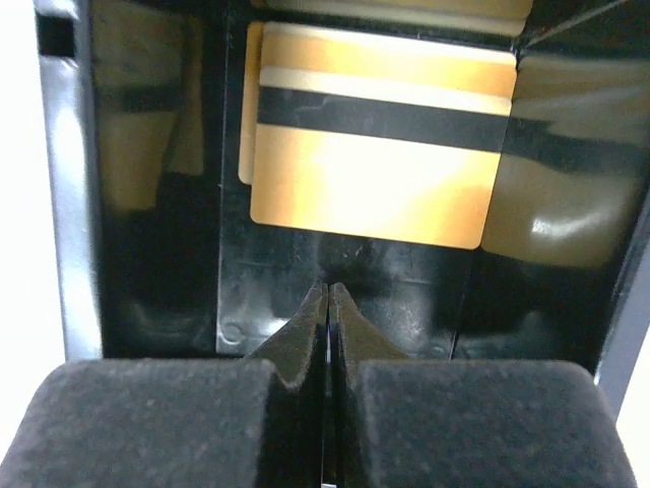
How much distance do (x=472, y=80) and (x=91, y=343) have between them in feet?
0.456

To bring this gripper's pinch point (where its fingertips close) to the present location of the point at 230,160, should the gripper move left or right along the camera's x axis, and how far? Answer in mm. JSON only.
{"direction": "left", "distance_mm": 36}

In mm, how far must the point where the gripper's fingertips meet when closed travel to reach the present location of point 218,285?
43

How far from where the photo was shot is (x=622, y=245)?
0.286 feet

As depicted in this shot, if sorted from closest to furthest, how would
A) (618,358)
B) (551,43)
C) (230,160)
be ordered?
1. (618,358)
2. (551,43)
3. (230,160)

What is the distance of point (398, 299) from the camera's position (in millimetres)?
158

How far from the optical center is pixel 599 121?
0.097 meters

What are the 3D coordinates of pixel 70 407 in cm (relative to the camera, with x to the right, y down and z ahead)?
(-2.1, 1.3, 3.2)

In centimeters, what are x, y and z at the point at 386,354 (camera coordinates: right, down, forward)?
(1.1, 2.2, 8.3)

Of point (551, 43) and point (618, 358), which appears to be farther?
point (551, 43)

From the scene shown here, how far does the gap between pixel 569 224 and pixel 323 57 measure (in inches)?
3.68

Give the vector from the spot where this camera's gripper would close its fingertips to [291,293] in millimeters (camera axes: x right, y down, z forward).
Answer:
(-15, 2, 9)

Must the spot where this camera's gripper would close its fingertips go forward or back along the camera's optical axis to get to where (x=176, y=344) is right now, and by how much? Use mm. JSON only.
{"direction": "back", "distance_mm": 22}

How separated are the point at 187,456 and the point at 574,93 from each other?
0.406 ft

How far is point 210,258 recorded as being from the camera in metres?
0.146

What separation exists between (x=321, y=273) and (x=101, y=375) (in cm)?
12.4

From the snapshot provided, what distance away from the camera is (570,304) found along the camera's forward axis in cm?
10.0

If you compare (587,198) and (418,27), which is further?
(418,27)

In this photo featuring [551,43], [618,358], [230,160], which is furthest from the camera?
[230,160]

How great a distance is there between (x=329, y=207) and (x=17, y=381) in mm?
159

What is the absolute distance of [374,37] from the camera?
0.440 feet

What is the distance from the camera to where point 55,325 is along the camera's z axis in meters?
0.166

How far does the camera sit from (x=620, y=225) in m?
0.088

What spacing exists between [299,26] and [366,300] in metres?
0.102

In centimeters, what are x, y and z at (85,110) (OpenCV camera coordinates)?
(-4.8, -2.7, 7.7)

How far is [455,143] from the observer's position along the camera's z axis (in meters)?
0.143

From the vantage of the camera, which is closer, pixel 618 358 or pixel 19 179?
pixel 618 358
